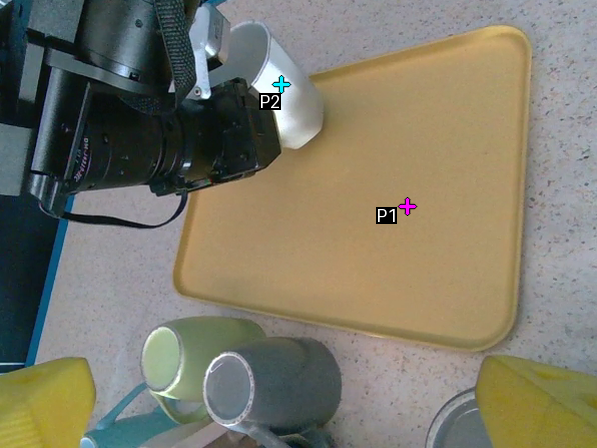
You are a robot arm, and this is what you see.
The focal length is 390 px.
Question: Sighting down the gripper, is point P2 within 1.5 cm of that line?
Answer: no

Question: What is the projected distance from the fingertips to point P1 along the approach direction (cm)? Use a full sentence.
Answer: The gripper's remaining advance to be level with point P1 is 24.9 cm.

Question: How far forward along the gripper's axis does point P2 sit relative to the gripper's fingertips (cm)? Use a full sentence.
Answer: The axial distance from the jaws to point P2 is 29.7 cm.

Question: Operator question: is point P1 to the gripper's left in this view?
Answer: no

